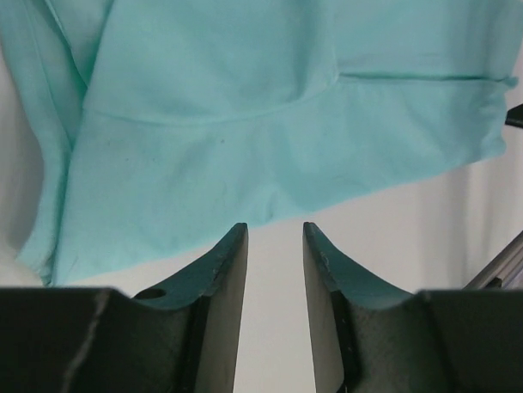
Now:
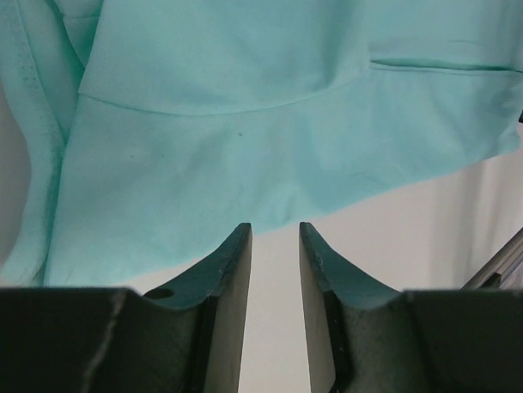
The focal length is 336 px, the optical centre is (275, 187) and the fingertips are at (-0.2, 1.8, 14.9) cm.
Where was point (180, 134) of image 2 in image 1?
[169, 141]
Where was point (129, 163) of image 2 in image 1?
[125, 166]
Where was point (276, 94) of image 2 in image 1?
[253, 105]
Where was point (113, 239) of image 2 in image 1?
[113, 231]
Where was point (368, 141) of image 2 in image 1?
[345, 146]
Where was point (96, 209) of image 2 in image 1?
[98, 205]
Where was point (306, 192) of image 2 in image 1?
[286, 192]
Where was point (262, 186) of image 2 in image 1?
[244, 186]
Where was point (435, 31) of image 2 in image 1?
[404, 46]
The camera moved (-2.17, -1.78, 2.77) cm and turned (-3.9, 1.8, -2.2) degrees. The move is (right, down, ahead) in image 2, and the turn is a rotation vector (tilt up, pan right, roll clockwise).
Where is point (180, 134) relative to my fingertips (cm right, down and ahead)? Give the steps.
Same point in image 1: (169, 141)
Lens distortion: small
Corrected for the turn = (169, 141) rotated by (3.9, -1.8, 2.2) degrees = (158, 112)
Disparity in x = 158 - 180 = -22 px
Pixels from centre = 158 - 275 = -117 px
Depth = (focal length * move right - pixels from centre * move ahead) / disparity = (336 * (-2.17) - (-117) * 2.77) / (-22) = (-729.12 - (-324.09)) / (-22) = -405.03 / (-22) = 18.4 cm
Right of the camera = (x - centre x) * depth / focal length = (180 - 275) * 18.4 / 336 = -5.2 cm
Down from the camera = (y - centre y) * depth / focal length = (134 - 187) * 18.4 / 336 = -2.9 cm
From the fingertips = (right, down, depth) - fingertips = (-5.2, -2.9, 18.4) - (-0.2, 1.8, 14.9) = (-5.0, -4.7, 3.5) cm
If I closed now, would that point be between the fingertips? no
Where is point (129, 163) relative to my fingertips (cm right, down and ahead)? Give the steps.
Same point in image 1: (125, 166)
Lens distortion: small
Corrected for the turn = (125, 166) rotated by (3.9, -1.8, 2.2) degrees = (112, 136)
Disparity in y = 136 - 163 = -27 px
Pixels from centre = 136 - 187 = -51 px
Depth = (focal length * move down - pixels from centre * move ahead) / disparity = (336 * (-1.78) - (-51) * 2.77) / (-27) = (-598.08 - (-141.27)) / (-27) = -456.81 / (-27) = 16.9 cm
Right of the camera = (x - centre x) * depth / focal length = (129 - 275) * 16.9 / 336 = -7.3 cm
Down from the camera = (y - centre y) * depth / focal length = (163 - 187) * 16.9 / 336 = -1.2 cm
From the fingertips = (right, down, depth) - fingertips = (-7.3, -1.2, 16.9) - (-0.2, 1.8, 14.9) = (-7.1, -3.0, 2.0) cm
If I closed now, would that point be between the fingertips? no
